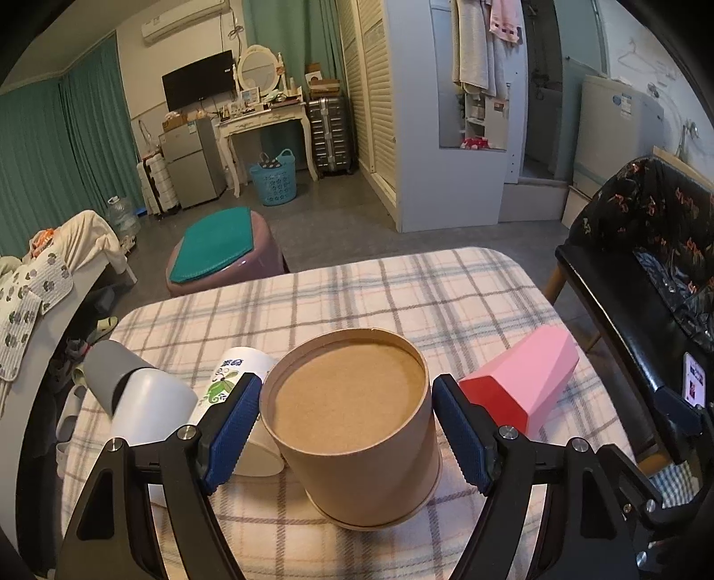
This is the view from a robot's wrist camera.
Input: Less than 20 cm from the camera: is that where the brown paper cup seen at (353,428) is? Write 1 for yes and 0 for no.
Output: 1
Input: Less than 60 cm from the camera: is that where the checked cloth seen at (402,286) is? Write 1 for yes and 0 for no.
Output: 1
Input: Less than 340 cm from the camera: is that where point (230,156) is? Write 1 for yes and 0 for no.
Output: 1
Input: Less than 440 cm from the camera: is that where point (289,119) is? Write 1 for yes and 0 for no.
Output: 1
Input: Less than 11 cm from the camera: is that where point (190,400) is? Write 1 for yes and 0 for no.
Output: 0
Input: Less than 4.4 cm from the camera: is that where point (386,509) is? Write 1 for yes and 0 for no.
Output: 0
